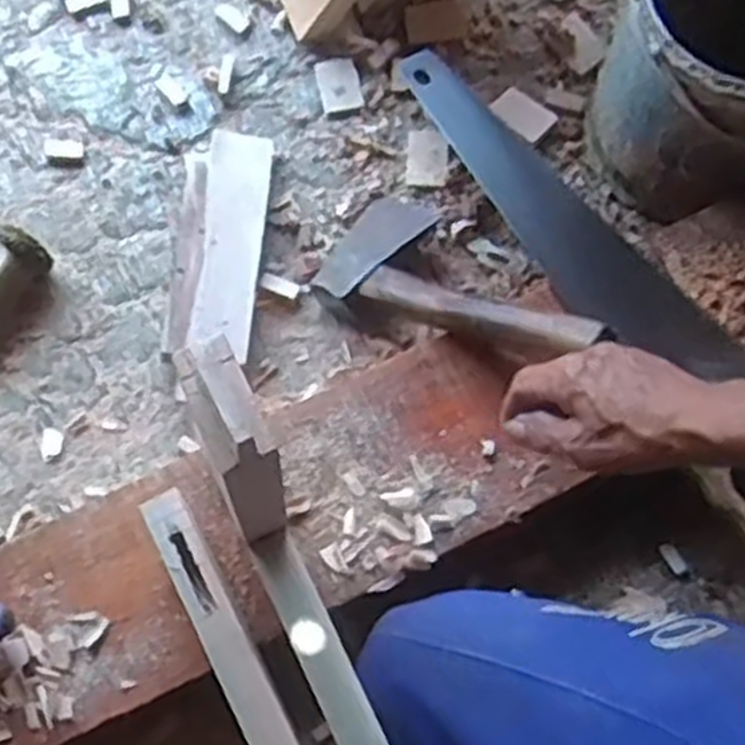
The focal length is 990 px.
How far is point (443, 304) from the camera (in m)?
0.763
